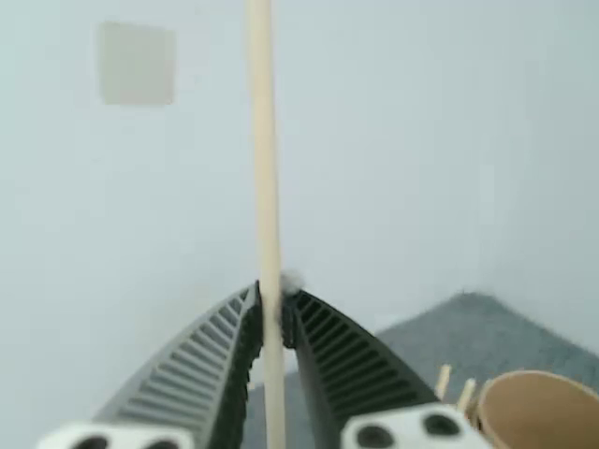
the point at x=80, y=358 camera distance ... 42.1 cm
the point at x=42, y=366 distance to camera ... 40.1 cm
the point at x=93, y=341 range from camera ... 42.2 cm
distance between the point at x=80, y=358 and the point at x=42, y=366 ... 3.3 cm
